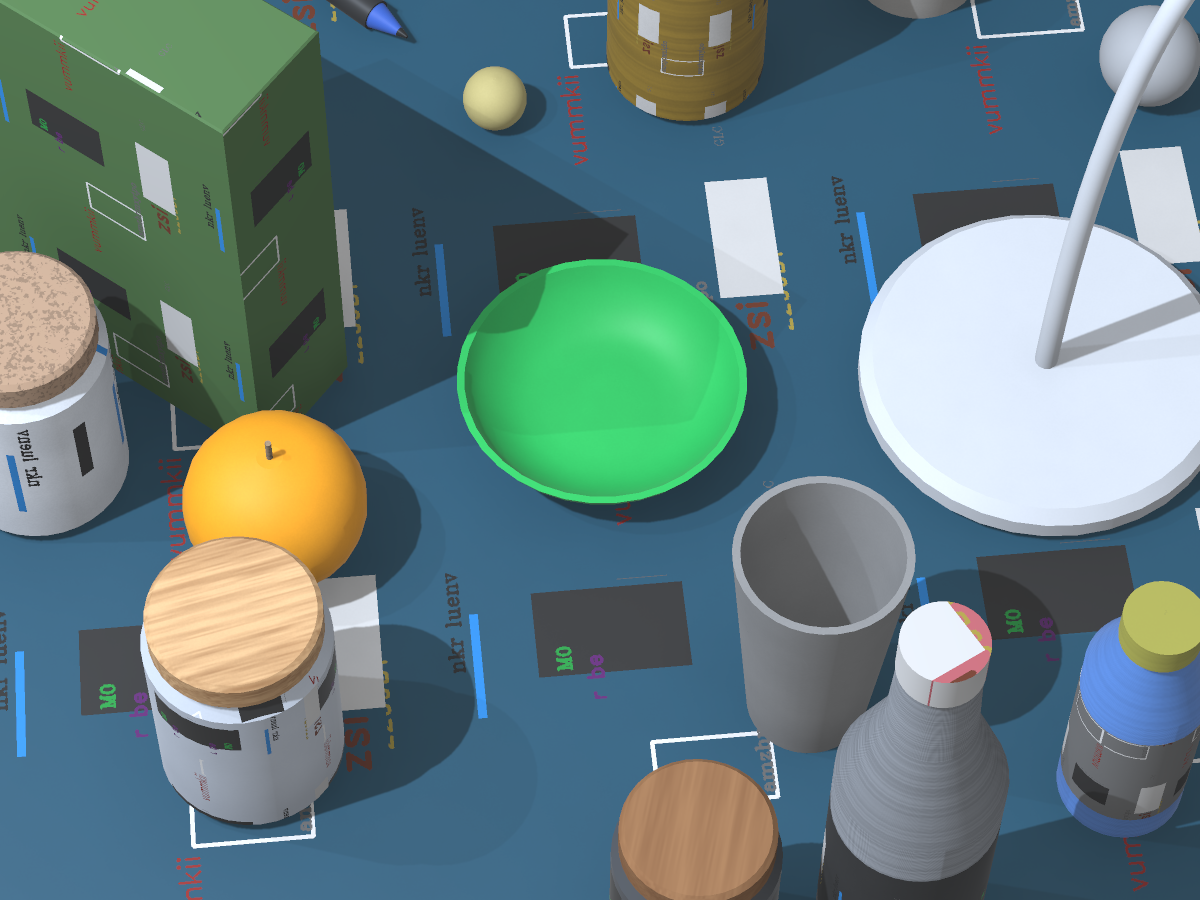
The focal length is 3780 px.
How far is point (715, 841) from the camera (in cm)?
131.8
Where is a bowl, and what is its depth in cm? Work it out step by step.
Pixel: (601, 381)
Edge pixels: (457, 381), (746, 381)
Apparent size = 746 - 457 = 289 px
Real size ≈ 11.5 cm
Depth = focal length · real size / apparent size = 3780 · 11.5 / 289 = 150.4 cm
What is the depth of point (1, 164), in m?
1.462
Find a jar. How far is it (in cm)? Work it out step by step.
Pixel: (243, 680)
Edge pixels: (150, 698), (336, 662)
Apparent size = √((336 - 150)² + (698 - 662)²) = 189 px
Real size ≈ 6.8 cm
Depth = focal length · real size / apparent size = 3780 · 6.8 / 189 = 136.0 cm
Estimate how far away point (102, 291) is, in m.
1.492
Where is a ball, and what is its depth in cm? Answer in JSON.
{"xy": [1171, 65], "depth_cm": 158.4}
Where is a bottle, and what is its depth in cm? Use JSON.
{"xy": [1135, 715], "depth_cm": 135.7}
